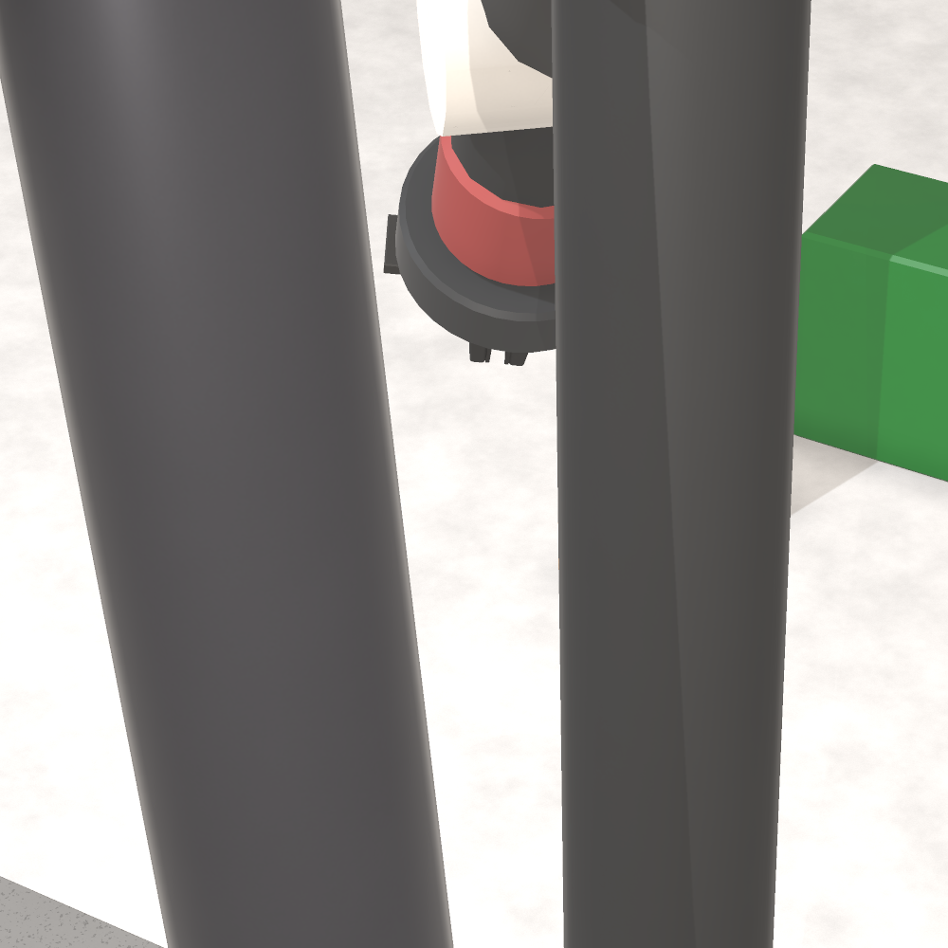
Q: For this image, is the camera closer to the point at column 295, row 584 or not, when compared with the point at column 806, row 389? (yes/no)
A: yes
Q: What's the z-distance of the point at column 788, row 111 from the camera, in metres?
A: 0.65 m
Q: Work out how far the point at column 19, row 707 is from the camera's viewpoint. Report lengths in metres.
A: 2.34 m
Q: Calculate the distance from the point at column 54, row 494 to the point at column 548, row 769. Report lengths in metres.
A: 0.57 m
Q: Work out how far the point at column 551, row 535 is from the camera's viewpoint. Report lengths in metres.
A: 2.52 m
Q: Give the 3D distance separating the point at column 806, row 389 and the point at column 19, row 707. Report lengths in metres.
A: 0.75 m
Q: If I'm looking through this camera, how far away is the point at column 548, row 769, in metres?
A: 2.27 m
Q: Let me know the depth of the point at column 54, row 494. Report lengths in metres.
A: 2.59 m
